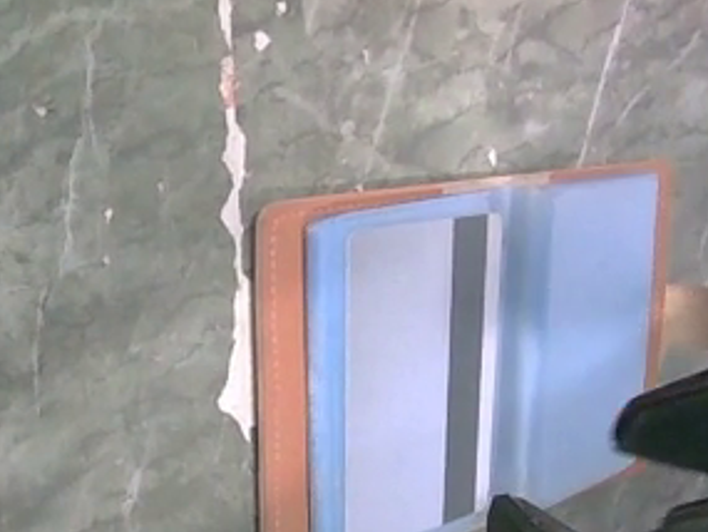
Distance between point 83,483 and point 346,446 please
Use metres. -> I get 0.069 m.
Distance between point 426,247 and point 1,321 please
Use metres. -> I get 0.108 m.
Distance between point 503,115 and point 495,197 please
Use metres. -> I get 0.024 m.
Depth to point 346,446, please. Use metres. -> Estimated at 0.244 m.
